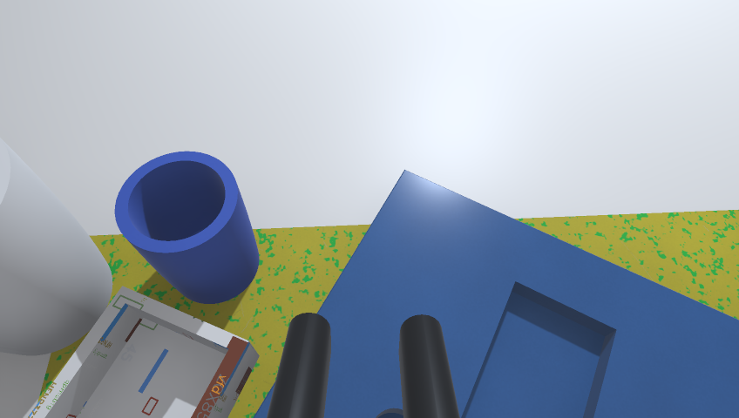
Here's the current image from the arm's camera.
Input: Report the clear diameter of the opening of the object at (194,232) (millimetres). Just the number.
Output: 29
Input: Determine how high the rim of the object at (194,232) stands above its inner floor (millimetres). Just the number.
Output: 43
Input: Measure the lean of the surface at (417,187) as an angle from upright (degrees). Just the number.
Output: 90
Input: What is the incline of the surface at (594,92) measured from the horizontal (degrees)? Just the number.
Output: 0
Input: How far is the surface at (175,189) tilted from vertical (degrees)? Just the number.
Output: 1
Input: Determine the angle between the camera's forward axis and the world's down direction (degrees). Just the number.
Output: 30
